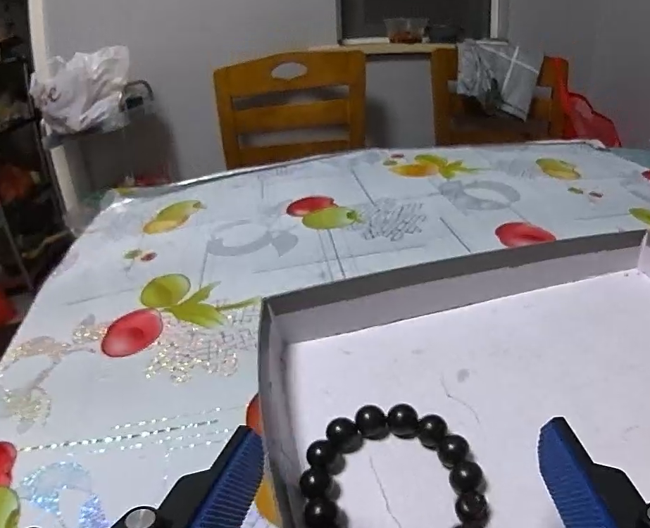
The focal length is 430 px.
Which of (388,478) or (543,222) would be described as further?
(543,222)

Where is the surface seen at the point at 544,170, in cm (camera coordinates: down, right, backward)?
(-13.3, 28.4, -51.4)

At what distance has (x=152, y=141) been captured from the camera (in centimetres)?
125.9

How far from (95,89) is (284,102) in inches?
21.33

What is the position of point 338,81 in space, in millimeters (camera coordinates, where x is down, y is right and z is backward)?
(-496, 20, -1107)

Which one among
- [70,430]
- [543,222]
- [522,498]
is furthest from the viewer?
[543,222]

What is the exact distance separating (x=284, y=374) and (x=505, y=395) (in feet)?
0.40

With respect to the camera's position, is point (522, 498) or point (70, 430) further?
point (70, 430)

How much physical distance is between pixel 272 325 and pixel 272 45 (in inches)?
45.48

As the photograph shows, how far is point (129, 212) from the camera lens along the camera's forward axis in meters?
0.52

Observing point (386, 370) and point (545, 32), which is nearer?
point (386, 370)

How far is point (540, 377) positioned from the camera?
20.9 centimetres

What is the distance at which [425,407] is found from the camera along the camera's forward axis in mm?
204

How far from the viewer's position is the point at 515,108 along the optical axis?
3.617 feet

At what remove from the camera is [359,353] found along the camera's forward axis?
24.6 centimetres

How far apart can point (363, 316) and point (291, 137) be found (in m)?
1.06

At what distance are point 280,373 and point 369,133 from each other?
120.6 cm

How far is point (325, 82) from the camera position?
1115mm

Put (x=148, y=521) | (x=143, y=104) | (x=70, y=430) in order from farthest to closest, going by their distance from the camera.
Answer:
(x=143, y=104)
(x=70, y=430)
(x=148, y=521)

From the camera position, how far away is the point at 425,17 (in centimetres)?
122.6

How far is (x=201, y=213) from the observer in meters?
0.48

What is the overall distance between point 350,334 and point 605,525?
20.8 centimetres

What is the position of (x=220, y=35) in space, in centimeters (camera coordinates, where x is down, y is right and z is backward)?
(-67.2, -33.0, -113.1)
